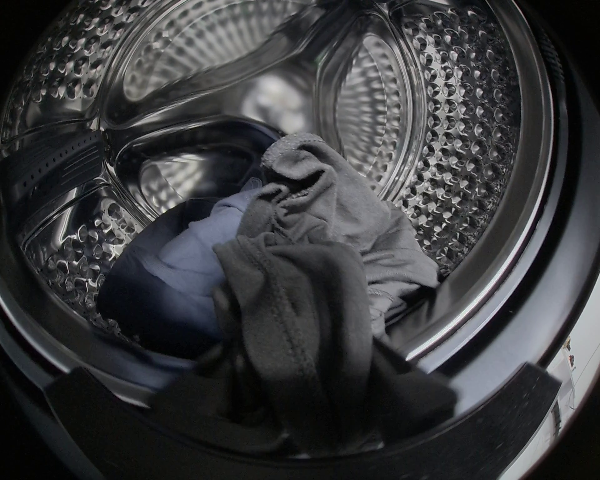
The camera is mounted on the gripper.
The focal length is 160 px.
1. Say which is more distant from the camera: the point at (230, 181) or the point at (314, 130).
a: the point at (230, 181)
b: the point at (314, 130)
a
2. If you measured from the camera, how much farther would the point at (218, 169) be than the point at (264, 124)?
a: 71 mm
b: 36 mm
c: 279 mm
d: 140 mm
b
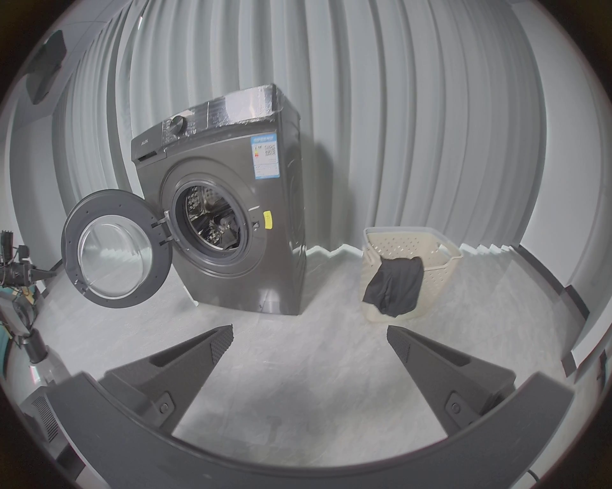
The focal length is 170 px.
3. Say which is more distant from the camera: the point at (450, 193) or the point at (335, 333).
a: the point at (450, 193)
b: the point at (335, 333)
a
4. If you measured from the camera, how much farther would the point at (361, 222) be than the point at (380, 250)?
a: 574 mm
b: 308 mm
b
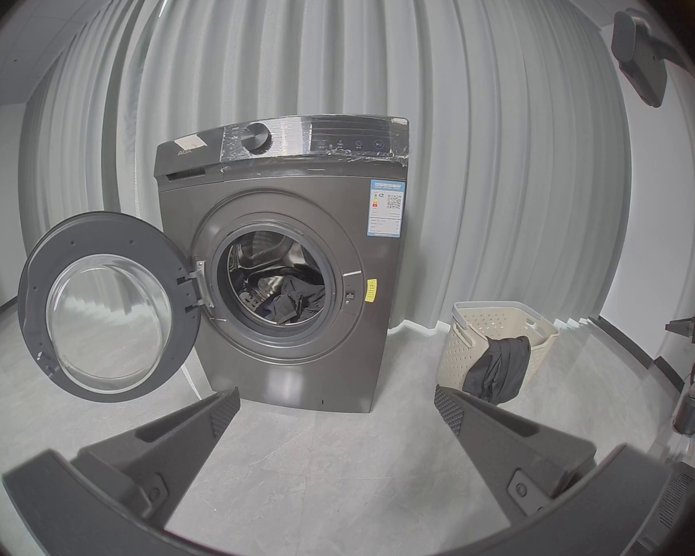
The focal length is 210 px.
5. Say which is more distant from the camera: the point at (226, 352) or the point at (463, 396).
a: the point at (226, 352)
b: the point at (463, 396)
a
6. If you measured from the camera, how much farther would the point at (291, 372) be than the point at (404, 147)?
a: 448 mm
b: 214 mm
b
